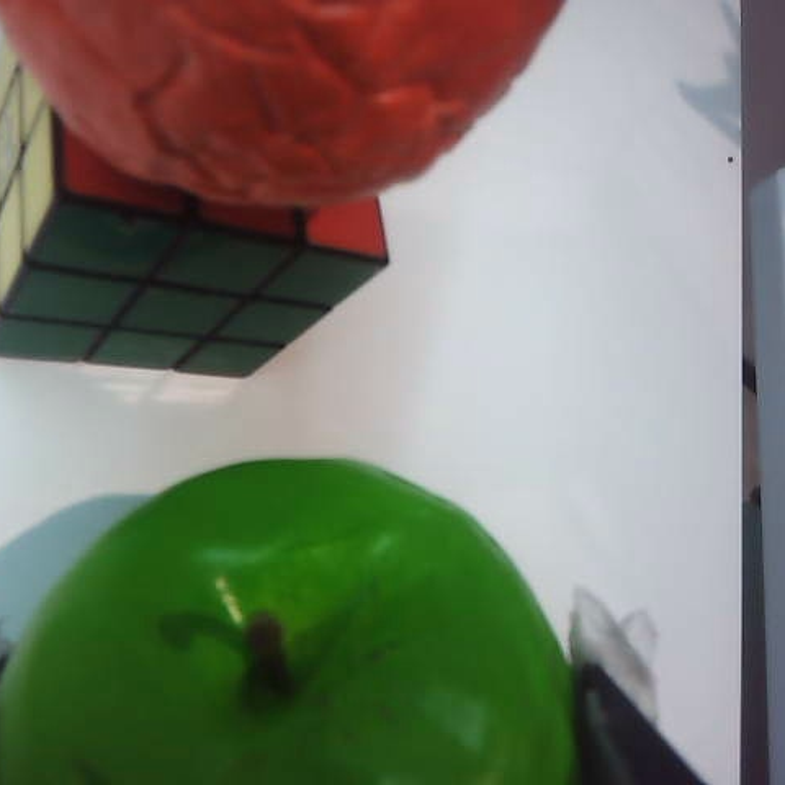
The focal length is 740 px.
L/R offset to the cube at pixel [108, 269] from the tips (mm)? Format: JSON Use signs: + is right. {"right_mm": -31}
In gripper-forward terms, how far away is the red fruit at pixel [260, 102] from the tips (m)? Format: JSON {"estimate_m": 0.013}
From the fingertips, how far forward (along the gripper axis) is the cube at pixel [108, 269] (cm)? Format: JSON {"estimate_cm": 4.7}
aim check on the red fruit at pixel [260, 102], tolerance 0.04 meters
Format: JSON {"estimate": false}
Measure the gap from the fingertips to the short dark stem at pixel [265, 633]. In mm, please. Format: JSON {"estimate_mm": 11}
